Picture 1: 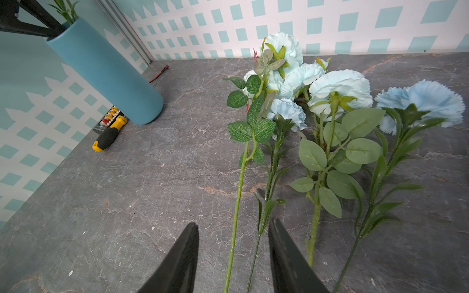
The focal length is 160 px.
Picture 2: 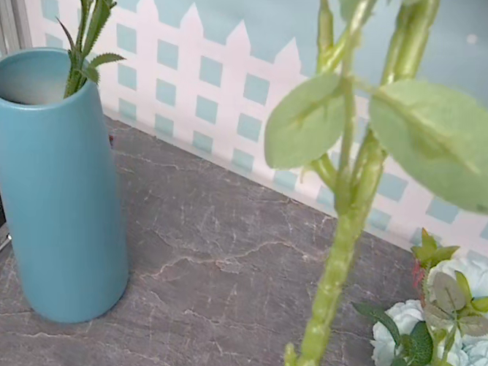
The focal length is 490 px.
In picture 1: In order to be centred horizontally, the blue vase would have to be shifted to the right.
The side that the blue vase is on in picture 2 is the left.
